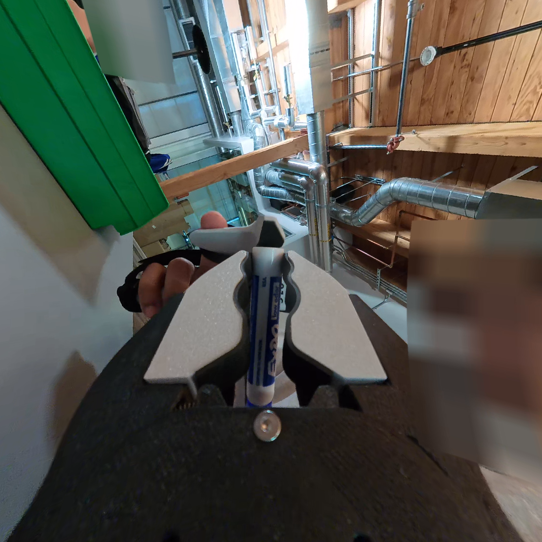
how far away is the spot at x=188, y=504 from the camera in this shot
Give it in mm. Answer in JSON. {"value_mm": 40}
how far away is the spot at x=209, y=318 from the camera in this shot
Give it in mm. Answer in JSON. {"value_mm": 83}
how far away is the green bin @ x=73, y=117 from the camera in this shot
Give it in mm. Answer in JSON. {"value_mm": 248}
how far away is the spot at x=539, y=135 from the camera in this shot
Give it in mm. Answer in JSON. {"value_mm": 1458}
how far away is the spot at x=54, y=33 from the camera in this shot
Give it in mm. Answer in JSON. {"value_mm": 219}
